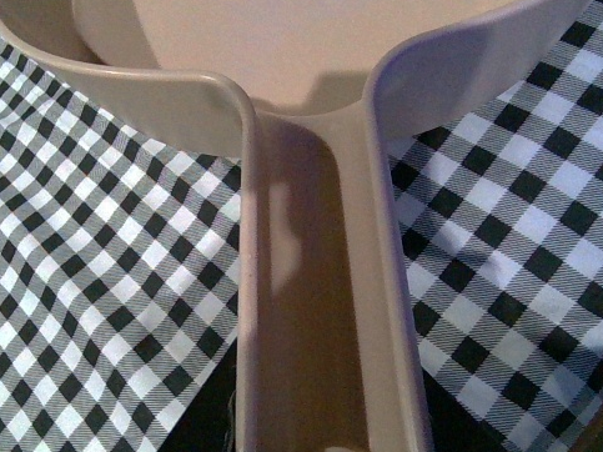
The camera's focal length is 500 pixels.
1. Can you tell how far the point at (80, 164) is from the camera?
about 0.258 m
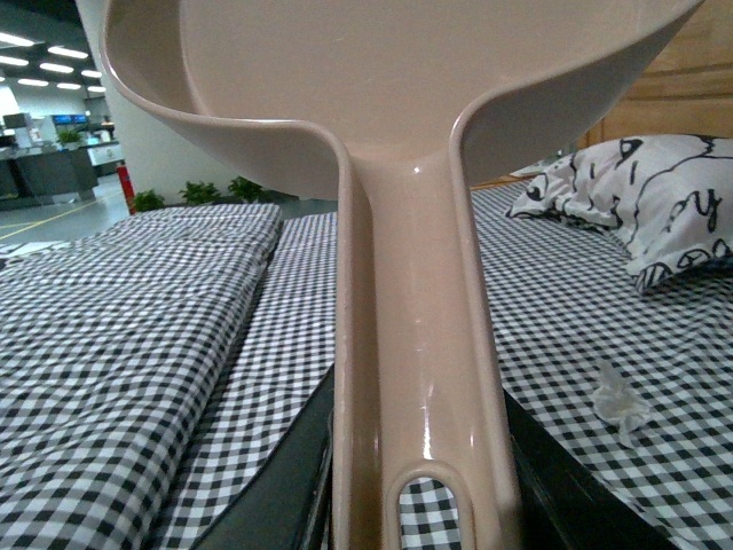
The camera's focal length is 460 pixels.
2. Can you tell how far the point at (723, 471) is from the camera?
about 0.393 m
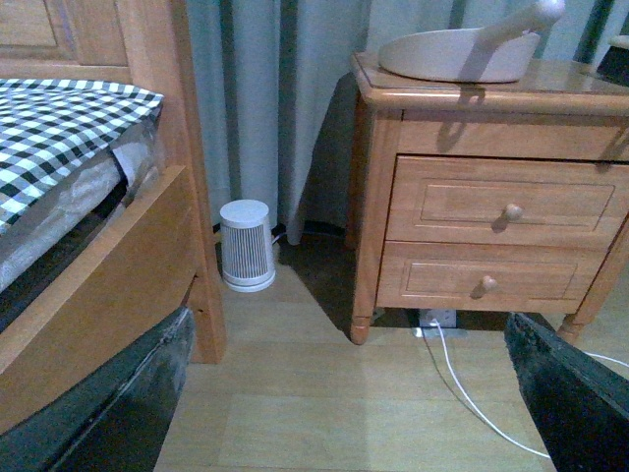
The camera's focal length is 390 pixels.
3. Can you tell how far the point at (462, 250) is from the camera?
about 0.661 m
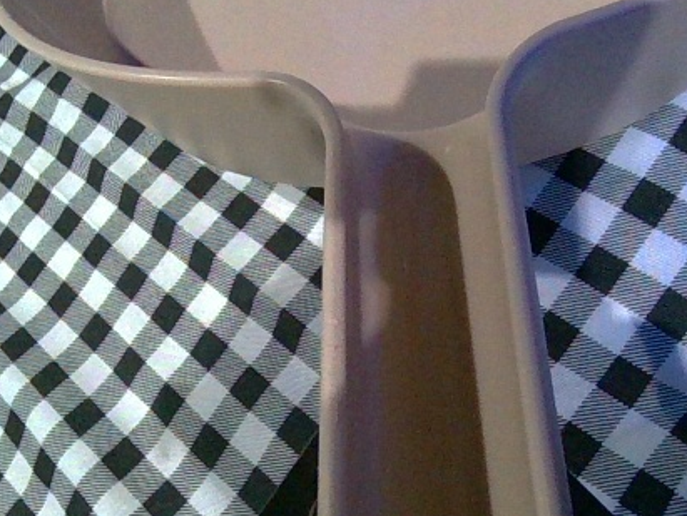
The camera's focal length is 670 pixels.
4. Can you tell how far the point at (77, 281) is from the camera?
about 0.229 m
